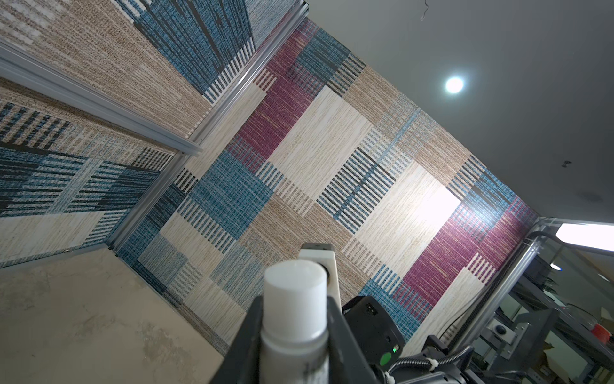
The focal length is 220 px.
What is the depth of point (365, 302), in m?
0.244
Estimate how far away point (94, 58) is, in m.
0.343
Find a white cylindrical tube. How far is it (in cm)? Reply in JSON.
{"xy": [295, 332], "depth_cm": 6.9}
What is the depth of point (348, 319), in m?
0.236
